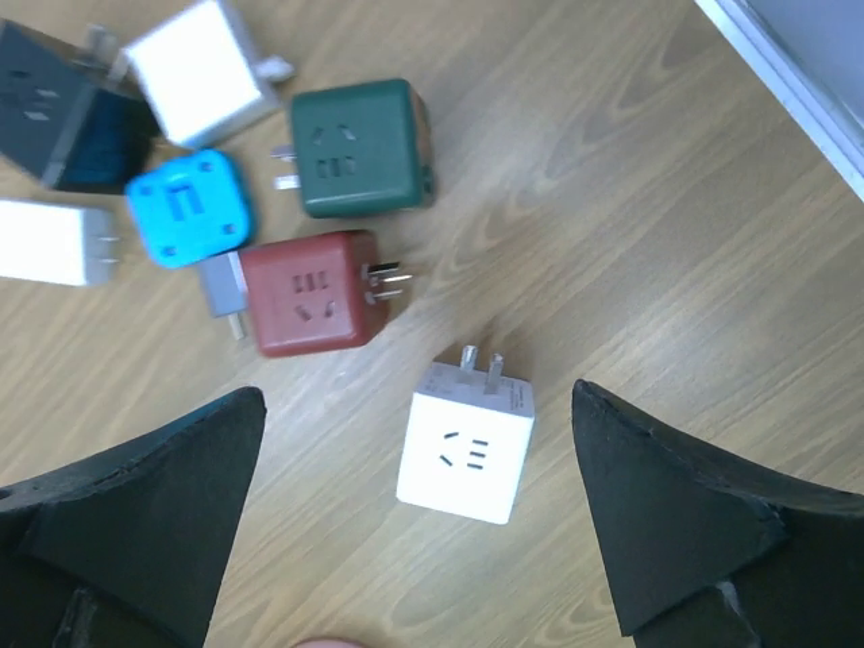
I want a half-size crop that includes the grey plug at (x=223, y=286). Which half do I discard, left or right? right
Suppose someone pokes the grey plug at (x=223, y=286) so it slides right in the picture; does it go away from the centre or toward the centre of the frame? toward the centre
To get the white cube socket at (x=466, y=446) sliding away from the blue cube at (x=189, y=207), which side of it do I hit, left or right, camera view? left
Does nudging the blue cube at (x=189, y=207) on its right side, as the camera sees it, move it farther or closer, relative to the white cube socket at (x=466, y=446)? farther
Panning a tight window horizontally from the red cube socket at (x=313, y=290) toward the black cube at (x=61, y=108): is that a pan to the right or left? left
